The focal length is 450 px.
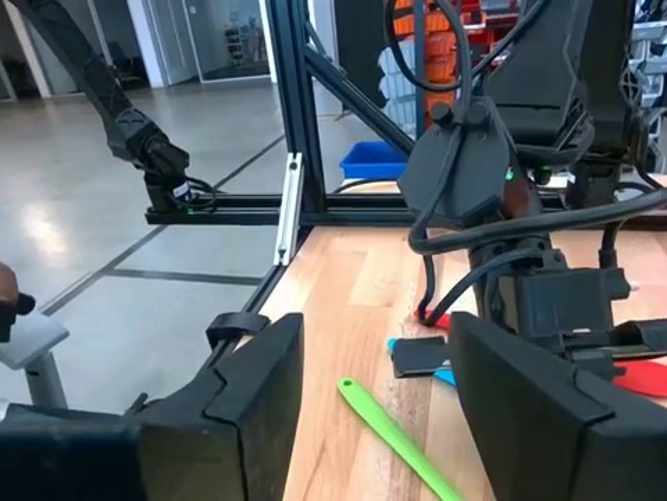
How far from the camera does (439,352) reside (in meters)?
0.300

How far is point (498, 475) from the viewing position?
82 mm

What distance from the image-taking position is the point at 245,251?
8.056 ft

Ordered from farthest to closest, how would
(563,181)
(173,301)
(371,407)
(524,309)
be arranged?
(173,301), (563,181), (371,407), (524,309)

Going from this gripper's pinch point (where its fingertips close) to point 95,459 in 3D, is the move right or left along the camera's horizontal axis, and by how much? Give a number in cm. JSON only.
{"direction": "left", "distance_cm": 2.9}

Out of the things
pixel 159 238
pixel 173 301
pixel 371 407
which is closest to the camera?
pixel 371 407

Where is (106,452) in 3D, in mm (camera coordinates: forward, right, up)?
(35, -18, -16)

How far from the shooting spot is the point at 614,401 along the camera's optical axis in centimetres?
6.3

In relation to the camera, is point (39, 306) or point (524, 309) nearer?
point (524, 309)

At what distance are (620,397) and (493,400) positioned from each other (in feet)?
0.074

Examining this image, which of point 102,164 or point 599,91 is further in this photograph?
point 102,164

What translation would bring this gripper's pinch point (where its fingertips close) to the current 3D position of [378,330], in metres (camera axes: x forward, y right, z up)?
(0.318, 0.033, -0.056)

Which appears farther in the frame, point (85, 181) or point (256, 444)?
point (85, 181)

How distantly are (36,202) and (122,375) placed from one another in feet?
8.211

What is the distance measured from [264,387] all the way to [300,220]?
0.574 metres

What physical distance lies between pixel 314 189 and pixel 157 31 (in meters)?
5.475

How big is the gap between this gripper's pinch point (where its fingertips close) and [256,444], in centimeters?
5.0

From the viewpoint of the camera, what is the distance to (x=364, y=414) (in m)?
0.335

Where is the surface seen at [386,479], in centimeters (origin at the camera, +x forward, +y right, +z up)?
(29.3, 3.5, -14.9)

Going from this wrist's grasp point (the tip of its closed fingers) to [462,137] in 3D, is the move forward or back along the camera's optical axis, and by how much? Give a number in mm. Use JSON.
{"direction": "forward", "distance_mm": 165}

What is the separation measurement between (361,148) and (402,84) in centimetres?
46.9

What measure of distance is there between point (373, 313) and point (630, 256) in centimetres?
29.1

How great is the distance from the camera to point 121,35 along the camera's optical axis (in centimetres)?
513.7

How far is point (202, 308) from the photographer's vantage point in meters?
2.000

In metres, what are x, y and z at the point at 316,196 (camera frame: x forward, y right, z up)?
(0.626, -0.024, 0.074)

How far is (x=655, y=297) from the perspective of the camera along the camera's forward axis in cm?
42.6

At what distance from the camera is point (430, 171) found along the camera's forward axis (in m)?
0.279
